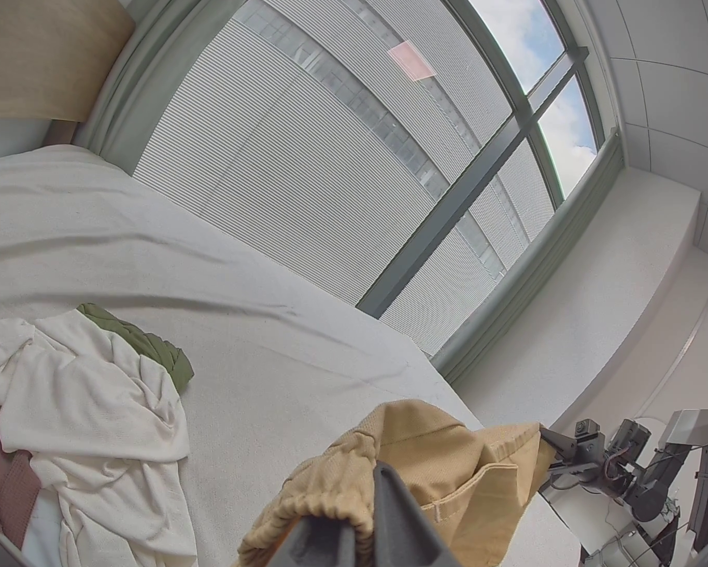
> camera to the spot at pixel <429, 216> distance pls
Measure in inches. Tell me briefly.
The spot at pixel <429, 216> is at a depth of 59.9 in.
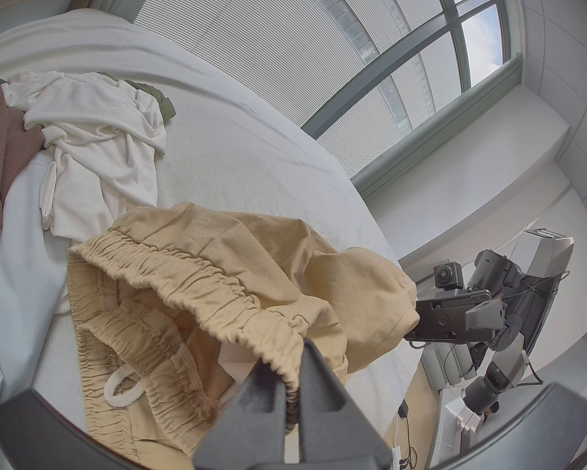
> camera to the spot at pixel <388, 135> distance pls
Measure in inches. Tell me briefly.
The spot at pixel <388, 135> is at a depth of 60.0 in.
